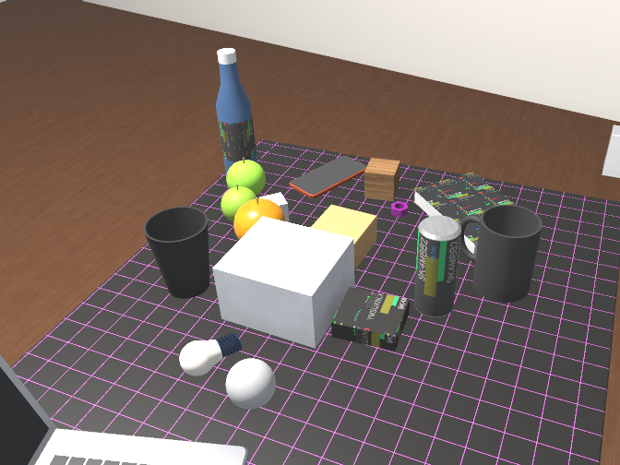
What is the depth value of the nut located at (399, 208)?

about 1032 millimetres

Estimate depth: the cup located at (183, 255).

about 845 millimetres

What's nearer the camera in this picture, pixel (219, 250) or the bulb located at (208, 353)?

the bulb located at (208, 353)

